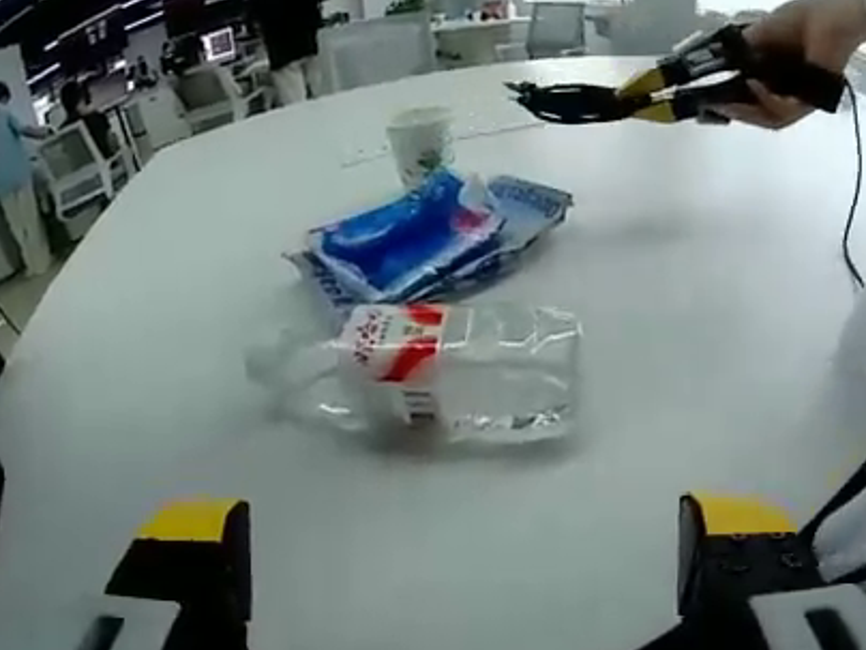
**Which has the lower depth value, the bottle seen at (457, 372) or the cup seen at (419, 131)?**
bottle

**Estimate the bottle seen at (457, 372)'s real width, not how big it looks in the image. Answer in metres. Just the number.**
0.058

